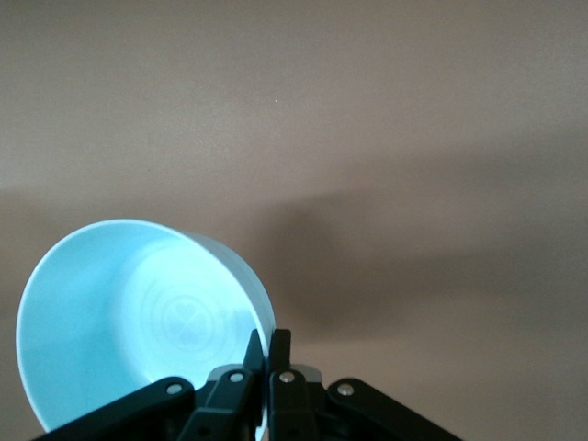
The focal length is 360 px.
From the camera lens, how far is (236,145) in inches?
10.96

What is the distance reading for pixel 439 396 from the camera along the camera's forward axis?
29.6 centimetres

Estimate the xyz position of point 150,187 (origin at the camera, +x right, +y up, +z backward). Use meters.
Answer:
(-0.122, 0.029, -0.297)

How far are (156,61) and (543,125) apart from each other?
286mm

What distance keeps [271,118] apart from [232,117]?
0.030 metres

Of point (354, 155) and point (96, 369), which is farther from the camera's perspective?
point (354, 155)

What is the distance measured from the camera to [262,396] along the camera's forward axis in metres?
0.129

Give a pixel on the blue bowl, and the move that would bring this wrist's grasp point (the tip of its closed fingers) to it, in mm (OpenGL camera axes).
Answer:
(139,312), offset (-70, 13, -17)

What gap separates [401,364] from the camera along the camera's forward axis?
0.295 meters

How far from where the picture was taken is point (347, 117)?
10.26 inches

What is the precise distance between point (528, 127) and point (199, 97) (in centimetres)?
23.9

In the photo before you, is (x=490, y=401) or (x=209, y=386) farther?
(x=490, y=401)

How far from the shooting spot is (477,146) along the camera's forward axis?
0.818 feet

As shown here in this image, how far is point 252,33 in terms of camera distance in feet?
0.851

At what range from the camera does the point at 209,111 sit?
27.6cm

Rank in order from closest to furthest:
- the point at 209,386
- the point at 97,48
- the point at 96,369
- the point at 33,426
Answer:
1. the point at 209,386
2. the point at 96,369
3. the point at 97,48
4. the point at 33,426

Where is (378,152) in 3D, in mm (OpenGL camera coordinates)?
(61, 51, -262)

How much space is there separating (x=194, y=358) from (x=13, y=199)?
26.2 cm
